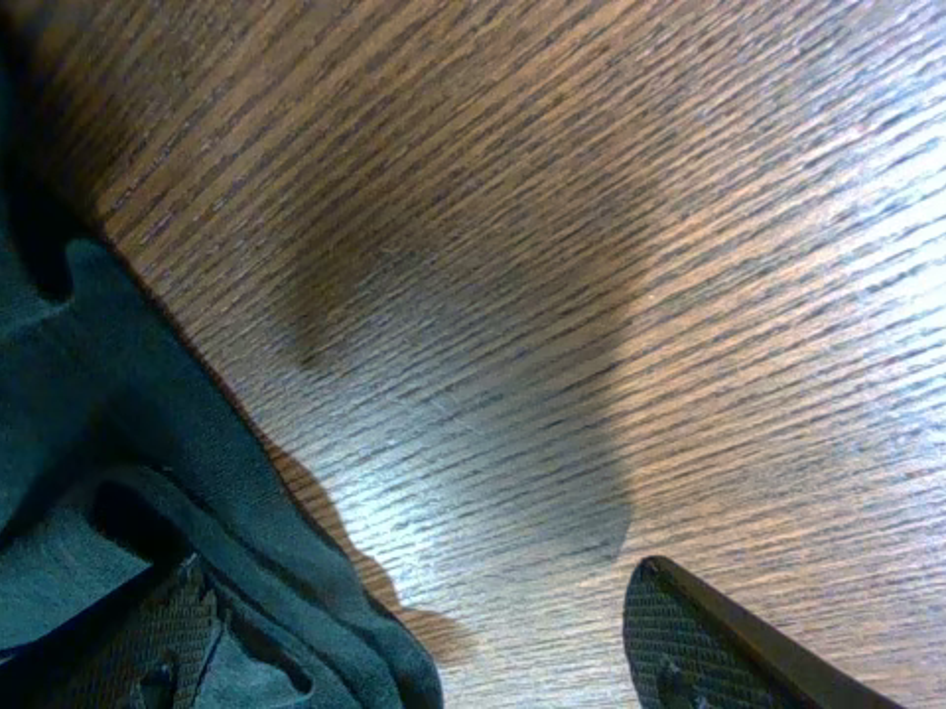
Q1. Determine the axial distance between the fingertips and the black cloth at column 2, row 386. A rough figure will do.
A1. Approx. 3 cm.

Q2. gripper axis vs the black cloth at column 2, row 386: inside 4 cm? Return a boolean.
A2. False

